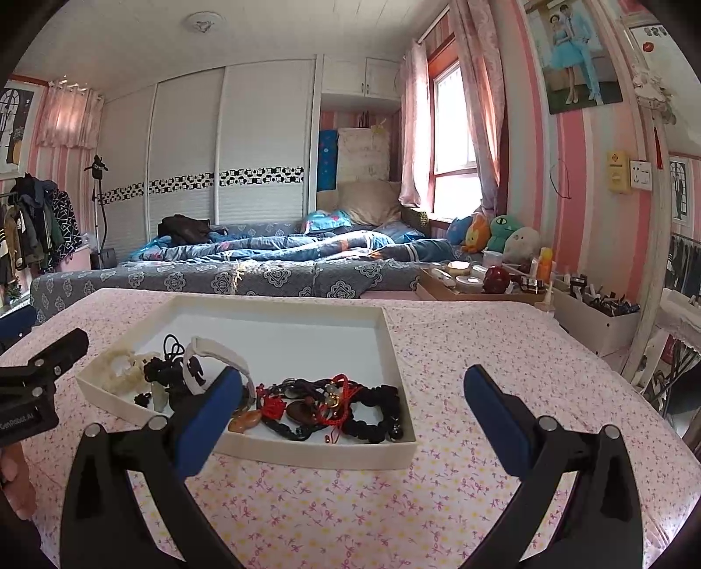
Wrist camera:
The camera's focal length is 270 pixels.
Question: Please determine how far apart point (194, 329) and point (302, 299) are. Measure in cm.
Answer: 20.3 cm

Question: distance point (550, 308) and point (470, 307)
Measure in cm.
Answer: 28.3 cm

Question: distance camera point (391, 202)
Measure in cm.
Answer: 248.9 cm

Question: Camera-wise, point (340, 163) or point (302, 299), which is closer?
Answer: point (302, 299)

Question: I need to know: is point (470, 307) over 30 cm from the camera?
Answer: yes

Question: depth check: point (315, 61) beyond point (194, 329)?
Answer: yes

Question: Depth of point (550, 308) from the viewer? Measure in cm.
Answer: 53.4 cm

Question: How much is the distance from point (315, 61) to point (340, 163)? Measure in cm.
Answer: 126.1 cm

